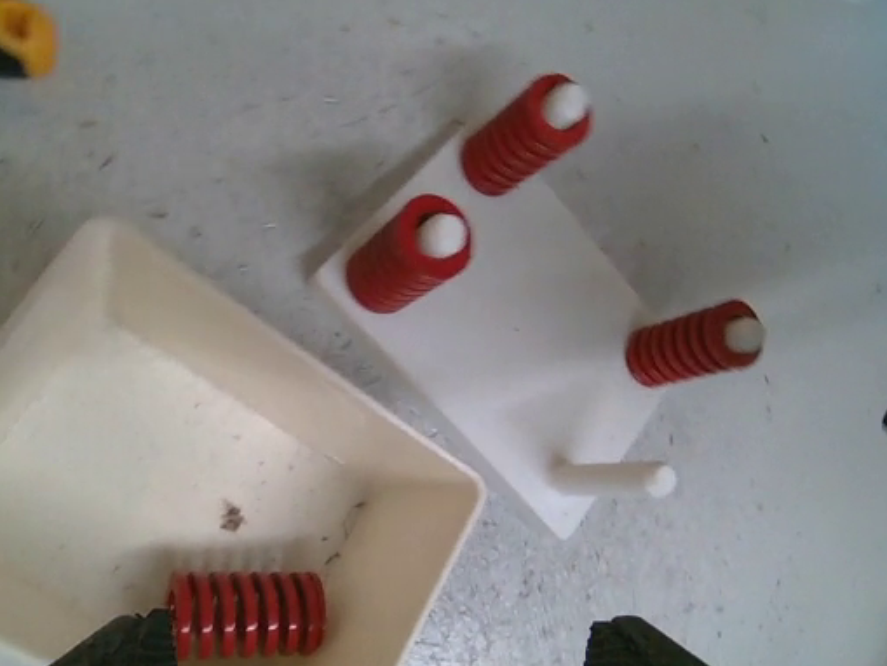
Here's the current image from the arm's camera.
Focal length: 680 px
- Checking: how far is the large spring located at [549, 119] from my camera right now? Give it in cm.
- 25.4 cm
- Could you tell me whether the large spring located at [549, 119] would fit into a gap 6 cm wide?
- yes
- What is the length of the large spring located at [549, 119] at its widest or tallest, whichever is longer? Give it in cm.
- 6.0 cm
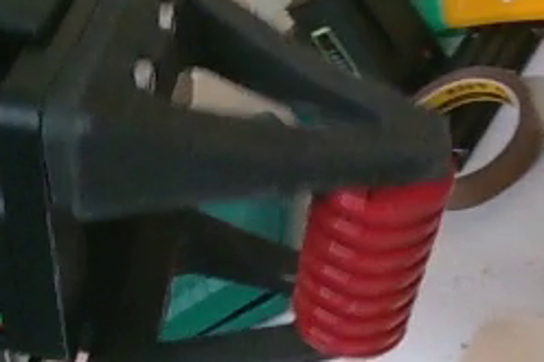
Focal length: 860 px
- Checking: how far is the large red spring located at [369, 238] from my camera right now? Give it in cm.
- 17.8 cm
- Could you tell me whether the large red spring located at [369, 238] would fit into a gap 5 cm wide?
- yes
